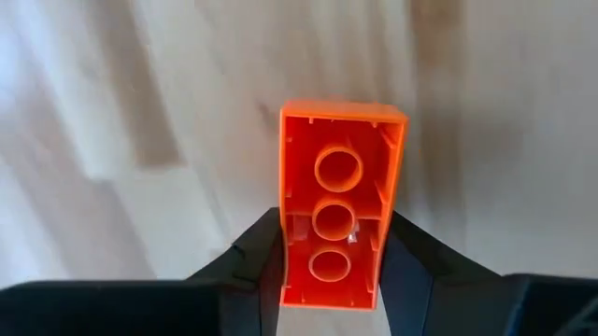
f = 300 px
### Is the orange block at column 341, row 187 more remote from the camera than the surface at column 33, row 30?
No.

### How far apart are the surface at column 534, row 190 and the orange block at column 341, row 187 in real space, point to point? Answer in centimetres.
Approx. 7.5 cm.

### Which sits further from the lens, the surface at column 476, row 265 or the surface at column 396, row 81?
The surface at column 396, row 81.

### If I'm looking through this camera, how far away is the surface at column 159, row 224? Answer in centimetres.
Approx. 12.5 cm.

